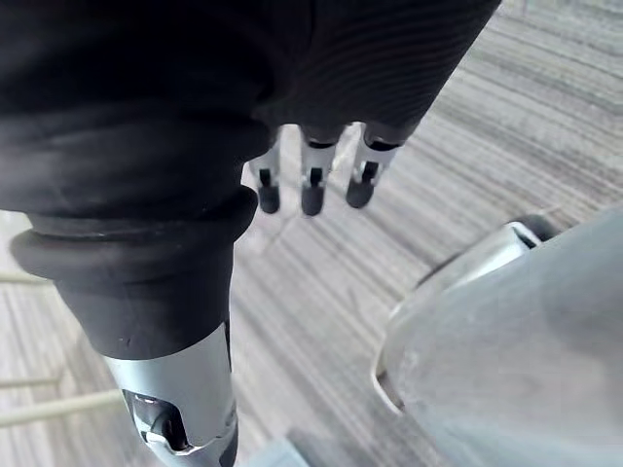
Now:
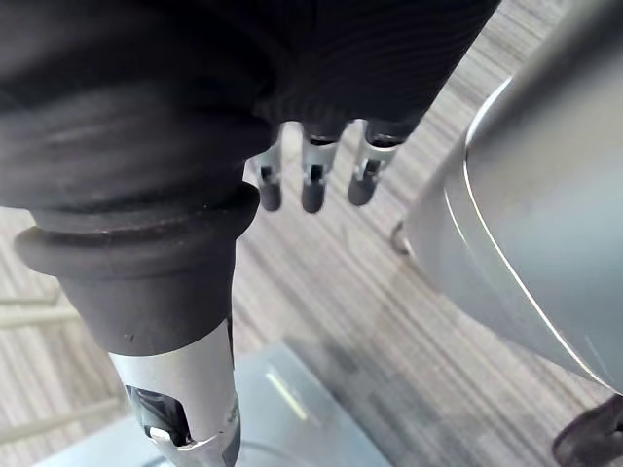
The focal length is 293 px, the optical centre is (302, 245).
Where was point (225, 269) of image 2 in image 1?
on the gripper
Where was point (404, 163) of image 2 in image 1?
[416, 211]
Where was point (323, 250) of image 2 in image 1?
[330, 318]
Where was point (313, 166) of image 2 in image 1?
on the gripper
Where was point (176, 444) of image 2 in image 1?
on the gripper
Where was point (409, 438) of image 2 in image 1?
out of view
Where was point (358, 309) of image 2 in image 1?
[378, 396]
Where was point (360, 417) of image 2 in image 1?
out of view
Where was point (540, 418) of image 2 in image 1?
out of view
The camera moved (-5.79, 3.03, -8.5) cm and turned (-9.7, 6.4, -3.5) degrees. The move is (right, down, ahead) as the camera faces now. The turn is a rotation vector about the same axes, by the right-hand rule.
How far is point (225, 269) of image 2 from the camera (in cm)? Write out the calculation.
Match in image 1: it moves with the camera, so can't triangulate
Depth by eye ~ 6.8 cm
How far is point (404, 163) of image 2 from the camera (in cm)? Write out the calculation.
Match in image 1: (416, 211)
Lens distortion: small
Corrected for the turn = (416, 211) rotated by (9.7, -6.4, 3.5) degrees = (386, 168)
Parallax in x = 386 - 404 = -18 px
Pixels from centre = 386 - 302 = 84 px
Depth = (focal length * move right - pixels from centre * move ahead) / parallax = (293 * (-5.79) - 84 * (-8.5)) / (-18) = (-1696.47 - (-714)) / (-18) = -982.47 / (-18) = 54.6 cm
